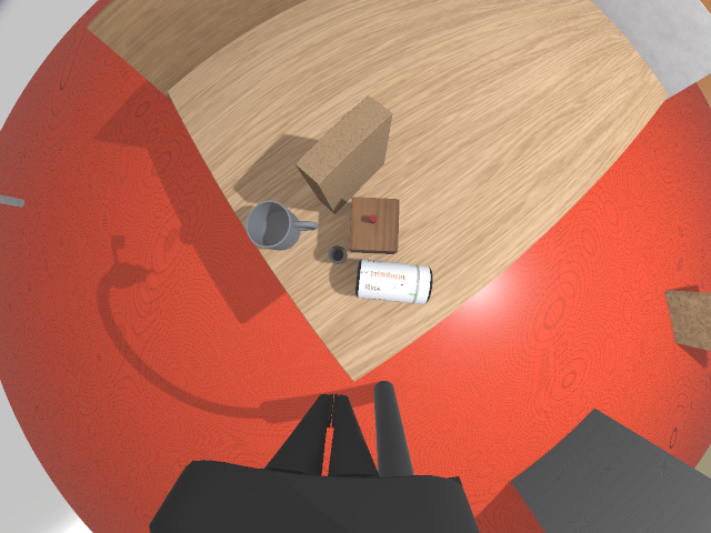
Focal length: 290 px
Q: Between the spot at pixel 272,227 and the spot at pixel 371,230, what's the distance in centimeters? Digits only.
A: 19.5
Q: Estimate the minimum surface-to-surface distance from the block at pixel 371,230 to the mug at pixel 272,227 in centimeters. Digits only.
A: 5.6
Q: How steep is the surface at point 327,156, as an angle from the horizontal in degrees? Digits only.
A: 0
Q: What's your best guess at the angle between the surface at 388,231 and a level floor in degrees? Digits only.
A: 0
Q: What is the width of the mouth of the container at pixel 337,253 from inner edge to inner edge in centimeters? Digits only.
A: 2.1
